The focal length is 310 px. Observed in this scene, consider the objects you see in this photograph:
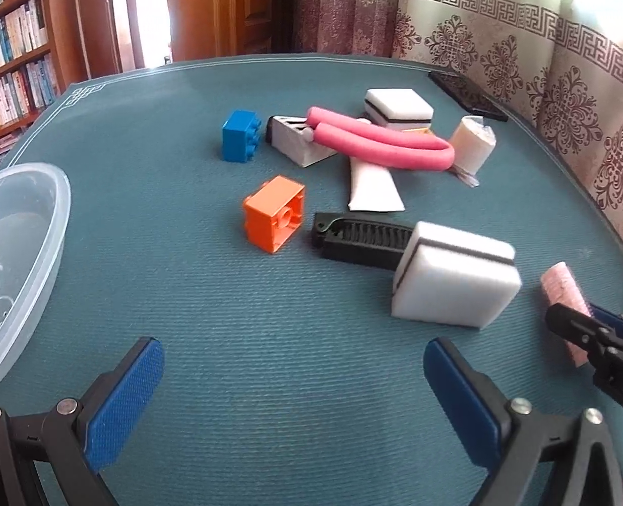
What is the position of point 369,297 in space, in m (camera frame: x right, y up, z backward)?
(0.032, -0.024, -0.167)

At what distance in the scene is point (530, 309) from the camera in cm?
16.8

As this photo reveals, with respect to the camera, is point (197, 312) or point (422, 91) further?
point (422, 91)

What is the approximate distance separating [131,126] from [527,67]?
560 millimetres

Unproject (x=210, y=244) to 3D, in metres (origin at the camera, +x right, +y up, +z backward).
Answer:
(-0.061, 0.005, -0.181)

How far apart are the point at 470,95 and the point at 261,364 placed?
0.483m

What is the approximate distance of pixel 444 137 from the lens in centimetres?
29.4

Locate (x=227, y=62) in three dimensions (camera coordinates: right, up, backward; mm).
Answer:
(-132, 311, -421)

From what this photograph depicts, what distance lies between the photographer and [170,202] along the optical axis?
0.201 meters

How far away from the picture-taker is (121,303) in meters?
0.148

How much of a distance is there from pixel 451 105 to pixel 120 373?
1.514ft

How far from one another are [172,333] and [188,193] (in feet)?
0.358

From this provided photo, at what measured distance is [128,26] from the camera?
0.922 meters

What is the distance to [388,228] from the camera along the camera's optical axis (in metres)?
0.183

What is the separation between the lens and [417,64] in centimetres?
49.6

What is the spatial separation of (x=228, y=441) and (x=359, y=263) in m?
0.119

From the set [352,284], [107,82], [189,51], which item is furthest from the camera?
[189,51]

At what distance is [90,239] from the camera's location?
0.173m

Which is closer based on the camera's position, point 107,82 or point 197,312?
point 197,312

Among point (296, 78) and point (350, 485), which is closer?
point (350, 485)

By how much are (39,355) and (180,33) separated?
614 mm

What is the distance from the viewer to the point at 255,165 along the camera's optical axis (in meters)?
0.234

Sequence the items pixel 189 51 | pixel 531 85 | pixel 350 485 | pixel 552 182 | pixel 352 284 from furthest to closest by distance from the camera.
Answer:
pixel 189 51 > pixel 531 85 > pixel 552 182 > pixel 352 284 > pixel 350 485
